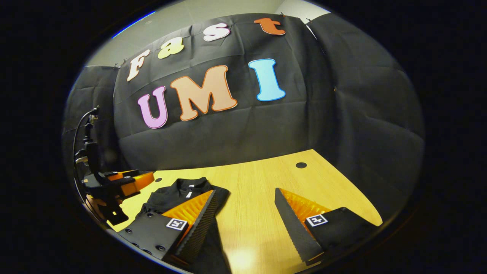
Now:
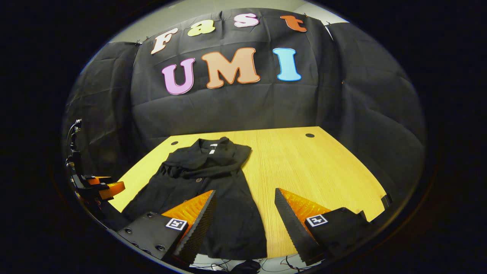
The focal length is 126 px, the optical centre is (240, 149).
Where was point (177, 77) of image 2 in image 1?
[151, 108]
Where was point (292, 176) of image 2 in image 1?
[271, 235]
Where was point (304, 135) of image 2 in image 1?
[294, 165]
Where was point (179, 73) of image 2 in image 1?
[153, 104]
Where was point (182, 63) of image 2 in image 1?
[154, 92]
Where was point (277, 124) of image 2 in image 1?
[264, 153]
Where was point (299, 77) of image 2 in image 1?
[282, 93]
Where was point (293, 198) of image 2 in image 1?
on the gripper
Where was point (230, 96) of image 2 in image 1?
[207, 127]
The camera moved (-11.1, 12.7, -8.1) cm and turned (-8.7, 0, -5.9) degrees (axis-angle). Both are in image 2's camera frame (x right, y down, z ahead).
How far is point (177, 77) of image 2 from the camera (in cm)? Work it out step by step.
In image 1: (151, 108)
Lens distortion: too large to triangulate
Depth ≈ 70.0 cm
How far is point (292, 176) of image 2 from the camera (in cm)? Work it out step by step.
In image 1: (271, 235)
Lens distortion: too large to triangulate
Depth ≈ 36.9 cm
